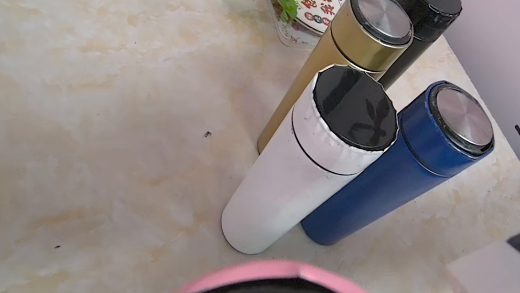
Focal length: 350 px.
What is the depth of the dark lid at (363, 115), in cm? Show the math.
True size ~ 6.0 cm
Edge pixels: (320, 72), (391, 142)
Size in the image = sqrt((391 - 320)**2 + (142 - 72)**2) = 100 px
Distance = focal length * true size / size in the image = 350 * 6.0 / 100 = 21.0 cm
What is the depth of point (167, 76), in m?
0.451
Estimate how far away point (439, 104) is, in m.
0.256
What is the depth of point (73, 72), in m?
0.405
